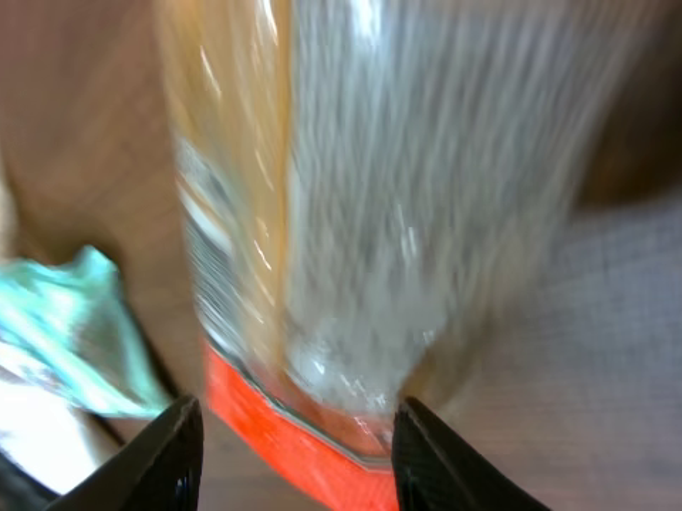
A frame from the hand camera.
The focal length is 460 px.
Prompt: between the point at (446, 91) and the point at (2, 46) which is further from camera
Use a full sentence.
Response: Measured from the camera, the farther of the point at (446, 91) and the point at (2, 46) is the point at (2, 46).

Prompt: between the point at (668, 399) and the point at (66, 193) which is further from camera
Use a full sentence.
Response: Measured from the camera, the farther of the point at (668, 399) and the point at (66, 193) is the point at (66, 193).

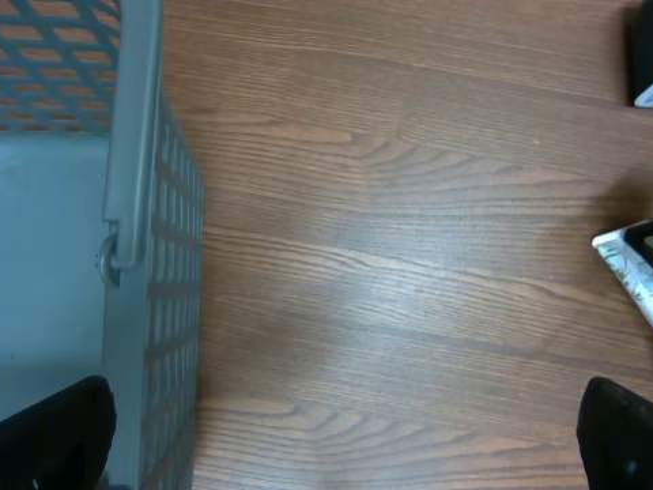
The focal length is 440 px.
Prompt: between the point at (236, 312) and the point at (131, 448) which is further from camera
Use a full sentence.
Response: Measured from the camera, the farther of the point at (236, 312) and the point at (131, 448) is the point at (236, 312).

